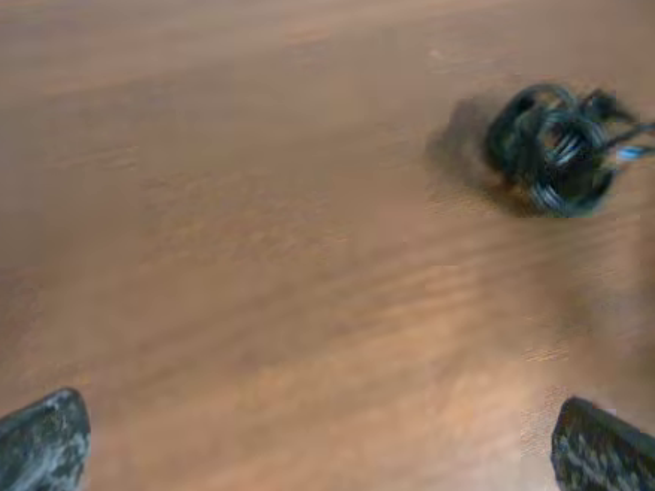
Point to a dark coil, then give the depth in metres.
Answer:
(549, 144), 0.362 metres

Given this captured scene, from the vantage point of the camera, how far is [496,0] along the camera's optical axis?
50.2cm

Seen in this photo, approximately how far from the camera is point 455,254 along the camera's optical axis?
372 mm

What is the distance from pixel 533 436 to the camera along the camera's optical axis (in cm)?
31.9

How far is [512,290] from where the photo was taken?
362 mm

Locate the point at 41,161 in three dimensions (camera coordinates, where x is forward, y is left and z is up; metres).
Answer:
(0.379, 0.224, 0.065)

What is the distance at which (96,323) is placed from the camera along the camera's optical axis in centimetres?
32.8

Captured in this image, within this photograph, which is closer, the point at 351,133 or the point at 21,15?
the point at 351,133

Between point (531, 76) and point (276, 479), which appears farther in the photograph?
point (531, 76)

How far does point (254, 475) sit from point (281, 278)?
0.429ft

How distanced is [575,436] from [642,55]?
1.743 feet

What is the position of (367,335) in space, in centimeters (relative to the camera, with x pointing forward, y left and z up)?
(34.0, -2.8, -6.3)

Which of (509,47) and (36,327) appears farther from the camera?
(509,47)

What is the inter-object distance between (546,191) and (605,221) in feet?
0.243

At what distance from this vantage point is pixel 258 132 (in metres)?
0.407

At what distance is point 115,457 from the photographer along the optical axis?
294 millimetres

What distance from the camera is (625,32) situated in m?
0.498

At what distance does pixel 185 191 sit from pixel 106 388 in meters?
0.153
